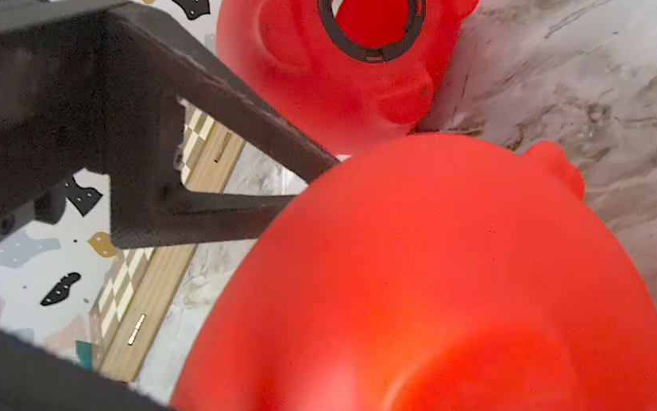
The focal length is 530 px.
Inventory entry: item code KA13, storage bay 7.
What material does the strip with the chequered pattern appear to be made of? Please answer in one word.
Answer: Wood
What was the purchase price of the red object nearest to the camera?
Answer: The photo cannot show that.
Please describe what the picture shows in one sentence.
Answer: The picture shows a black gripper beside a large, rounded red object, with another red object that has a dark-rimmed opening behind it, on a marble-patterned surface next to a chequered wooden strip and a speckled, multicoloured area.
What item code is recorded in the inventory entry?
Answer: Item code KA13.
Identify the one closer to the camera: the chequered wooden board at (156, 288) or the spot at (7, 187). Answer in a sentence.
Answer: From the camera's viewpoint, the closer of the chequered wooden board at (156, 288) and the spot at (7, 187) is the spot at (7, 187).
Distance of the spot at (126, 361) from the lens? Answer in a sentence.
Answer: The spot at (126, 361) has a depth from the camera of 50.5 cm.
